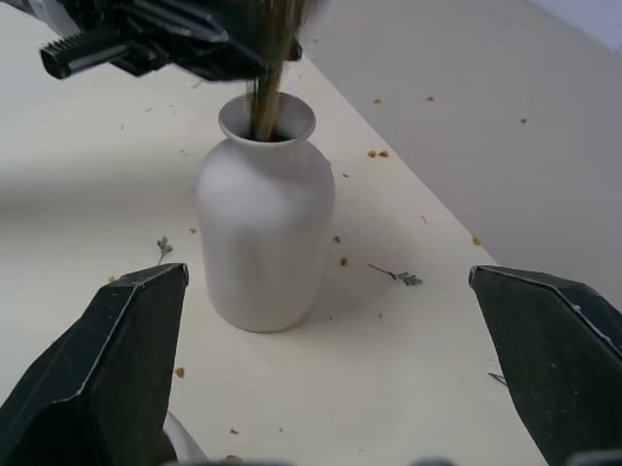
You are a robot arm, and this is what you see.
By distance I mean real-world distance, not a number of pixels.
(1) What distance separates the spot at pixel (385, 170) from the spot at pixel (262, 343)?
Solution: about 20.4 centimetres
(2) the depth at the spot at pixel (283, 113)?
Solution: about 23.4 centimetres
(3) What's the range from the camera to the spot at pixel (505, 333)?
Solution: about 9.3 centimetres
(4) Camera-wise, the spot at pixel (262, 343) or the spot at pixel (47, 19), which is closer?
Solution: the spot at pixel (47, 19)
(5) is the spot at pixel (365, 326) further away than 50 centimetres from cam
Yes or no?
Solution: no
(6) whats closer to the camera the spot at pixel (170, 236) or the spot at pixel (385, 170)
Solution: the spot at pixel (170, 236)
